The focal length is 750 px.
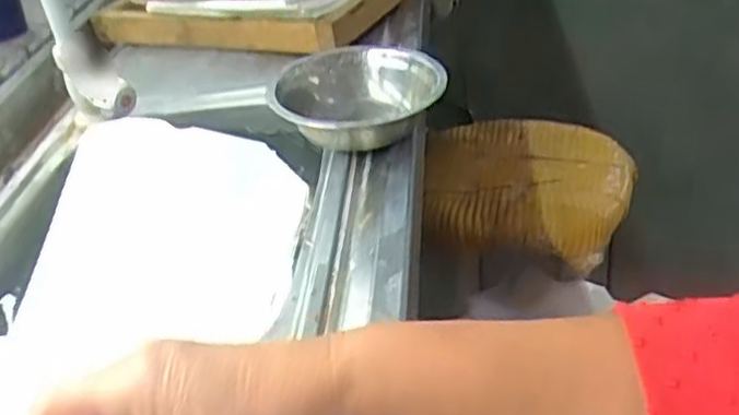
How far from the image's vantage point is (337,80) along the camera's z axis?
759 millimetres

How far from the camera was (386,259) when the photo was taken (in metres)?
0.552

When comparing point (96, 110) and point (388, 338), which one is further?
point (96, 110)

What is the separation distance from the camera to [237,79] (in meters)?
0.933

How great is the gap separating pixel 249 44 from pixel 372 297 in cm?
55.5

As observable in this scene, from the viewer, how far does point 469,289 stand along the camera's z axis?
1.035 metres

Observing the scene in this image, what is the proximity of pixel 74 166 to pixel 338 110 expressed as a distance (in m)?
0.262

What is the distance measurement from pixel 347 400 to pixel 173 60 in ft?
2.516

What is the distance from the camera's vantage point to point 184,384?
0.284 meters

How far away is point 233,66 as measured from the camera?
94.8 cm

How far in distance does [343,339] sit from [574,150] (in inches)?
33.43

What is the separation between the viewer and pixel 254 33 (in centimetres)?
96.2

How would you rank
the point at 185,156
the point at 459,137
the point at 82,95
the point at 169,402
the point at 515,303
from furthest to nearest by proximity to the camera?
1. the point at 459,137
2. the point at 515,303
3. the point at 82,95
4. the point at 185,156
5. the point at 169,402

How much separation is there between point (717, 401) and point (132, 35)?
3.195 feet

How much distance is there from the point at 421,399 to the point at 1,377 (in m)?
0.373

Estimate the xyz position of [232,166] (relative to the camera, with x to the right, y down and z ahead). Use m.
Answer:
(-0.135, -0.040, 0.739)

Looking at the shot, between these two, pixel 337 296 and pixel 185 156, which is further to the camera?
pixel 185 156

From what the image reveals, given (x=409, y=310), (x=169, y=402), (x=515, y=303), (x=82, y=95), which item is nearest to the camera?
(x=169, y=402)

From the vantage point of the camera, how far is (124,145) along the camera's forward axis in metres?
0.738

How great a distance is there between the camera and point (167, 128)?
2.437ft

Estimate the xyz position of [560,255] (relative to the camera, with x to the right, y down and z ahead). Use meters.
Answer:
(0.249, 0.062, 0.982)

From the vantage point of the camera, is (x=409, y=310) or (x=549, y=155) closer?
(x=409, y=310)

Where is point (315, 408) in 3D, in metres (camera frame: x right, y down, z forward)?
(-0.021, 0.078, 0.292)
